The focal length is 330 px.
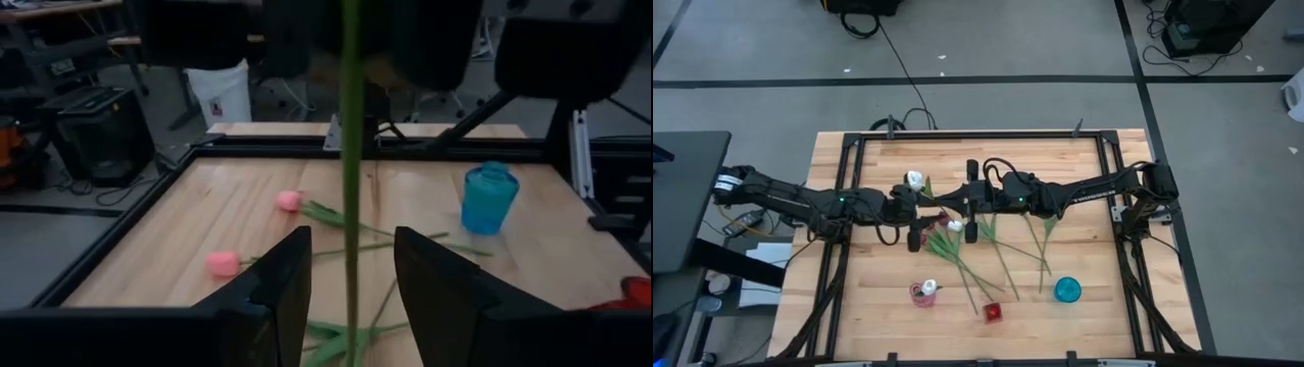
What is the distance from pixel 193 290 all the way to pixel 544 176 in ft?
1.983

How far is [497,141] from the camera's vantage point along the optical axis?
66.5cm

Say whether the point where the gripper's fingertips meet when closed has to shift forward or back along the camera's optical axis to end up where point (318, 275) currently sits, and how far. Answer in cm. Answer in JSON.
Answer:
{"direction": "forward", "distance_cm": 31.6}

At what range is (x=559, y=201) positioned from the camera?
0.525 meters

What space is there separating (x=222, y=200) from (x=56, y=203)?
7.098ft

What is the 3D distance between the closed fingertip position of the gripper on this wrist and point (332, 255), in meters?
0.354

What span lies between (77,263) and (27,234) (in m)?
1.953

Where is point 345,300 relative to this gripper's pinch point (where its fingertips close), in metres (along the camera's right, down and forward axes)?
(0.011, 0.116, 0.283)

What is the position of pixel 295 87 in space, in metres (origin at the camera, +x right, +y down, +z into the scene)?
(-0.314, -1.002, 3.329)

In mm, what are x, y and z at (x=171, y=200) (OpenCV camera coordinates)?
(-279, 25, 586)

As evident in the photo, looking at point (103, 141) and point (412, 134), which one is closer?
point (412, 134)

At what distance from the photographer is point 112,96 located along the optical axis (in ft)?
7.053

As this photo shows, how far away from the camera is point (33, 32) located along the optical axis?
289.8cm

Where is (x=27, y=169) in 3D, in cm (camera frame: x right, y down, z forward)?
(-208.2, -11.7, 226.6)

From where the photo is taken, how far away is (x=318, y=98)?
3350 millimetres

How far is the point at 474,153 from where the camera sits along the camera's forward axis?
25.14 inches

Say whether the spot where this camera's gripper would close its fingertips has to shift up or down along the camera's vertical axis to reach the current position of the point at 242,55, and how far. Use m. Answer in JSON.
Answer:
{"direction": "up", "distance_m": 0.078}

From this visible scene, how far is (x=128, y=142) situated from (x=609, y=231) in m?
2.488

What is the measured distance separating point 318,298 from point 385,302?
8.1cm

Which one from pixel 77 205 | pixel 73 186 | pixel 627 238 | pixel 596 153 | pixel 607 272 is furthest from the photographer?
pixel 73 186

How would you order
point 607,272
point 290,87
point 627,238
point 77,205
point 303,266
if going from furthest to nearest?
1. point 290,87
2. point 77,205
3. point 627,238
4. point 607,272
5. point 303,266

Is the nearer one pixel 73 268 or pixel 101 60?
pixel 73 268

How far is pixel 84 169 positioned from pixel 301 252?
2.670 metres

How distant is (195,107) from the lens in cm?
325.8

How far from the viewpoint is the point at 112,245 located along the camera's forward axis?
0.490 metres

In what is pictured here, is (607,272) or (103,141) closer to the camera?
(607,272)

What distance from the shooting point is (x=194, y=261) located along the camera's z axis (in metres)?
0.458
